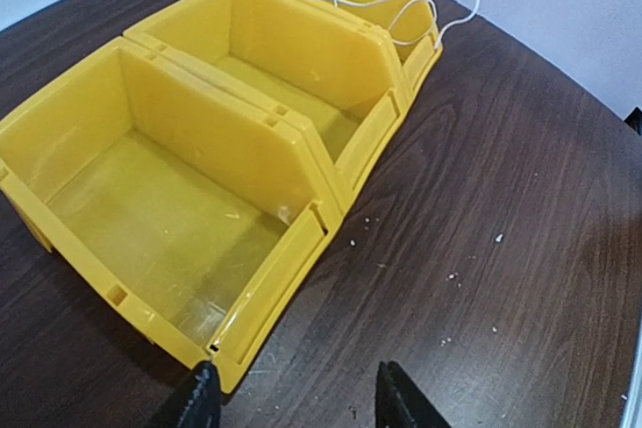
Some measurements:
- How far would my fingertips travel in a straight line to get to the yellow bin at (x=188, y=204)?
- Approximately 6.9 inches.
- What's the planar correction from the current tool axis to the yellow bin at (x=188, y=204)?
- Left: 2.8 inches, down: 1.3 inches.
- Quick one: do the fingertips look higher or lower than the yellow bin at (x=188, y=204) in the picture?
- Lower.
